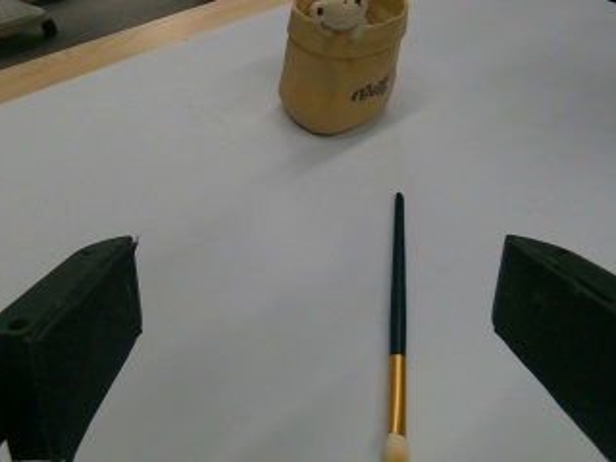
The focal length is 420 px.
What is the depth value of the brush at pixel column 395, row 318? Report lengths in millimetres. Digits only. 216
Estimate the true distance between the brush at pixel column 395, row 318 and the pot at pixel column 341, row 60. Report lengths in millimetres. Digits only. 160
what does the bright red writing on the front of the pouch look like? the writing on the pouch is actually dark, not bright red, and looks like a loopy script.
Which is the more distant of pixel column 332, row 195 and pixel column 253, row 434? pixel column 332, row 195
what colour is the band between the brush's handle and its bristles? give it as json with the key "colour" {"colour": "gold"}
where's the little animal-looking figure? it's in the top of the tan pouch, peeking out.
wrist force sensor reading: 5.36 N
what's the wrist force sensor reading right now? the wrist force sensor reads 5.36 N.
